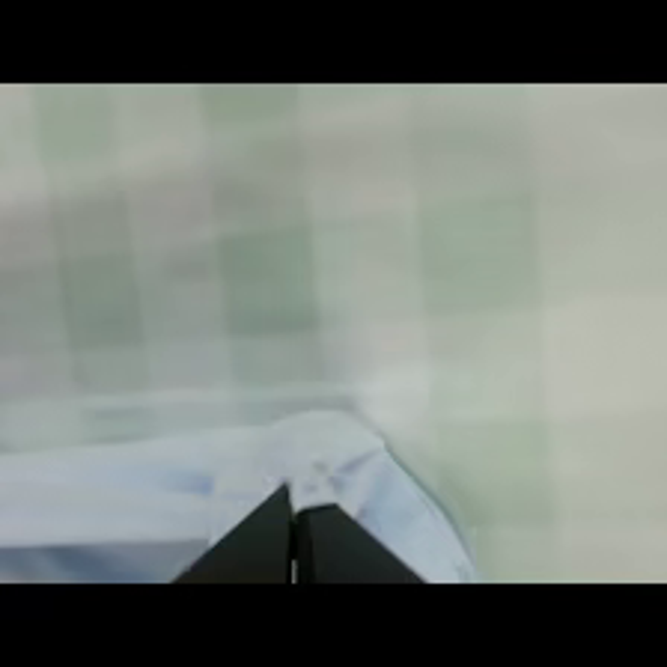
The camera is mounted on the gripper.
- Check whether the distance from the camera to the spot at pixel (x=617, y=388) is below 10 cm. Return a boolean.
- False
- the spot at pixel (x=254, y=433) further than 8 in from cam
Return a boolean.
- True
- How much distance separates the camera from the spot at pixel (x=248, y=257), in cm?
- About 26.2 cm
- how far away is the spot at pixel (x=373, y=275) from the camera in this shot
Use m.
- About 0.249 m
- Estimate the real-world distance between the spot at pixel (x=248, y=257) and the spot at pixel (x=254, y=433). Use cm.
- About 6.9 cm
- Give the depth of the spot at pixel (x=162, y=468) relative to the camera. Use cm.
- About 28.7 cm
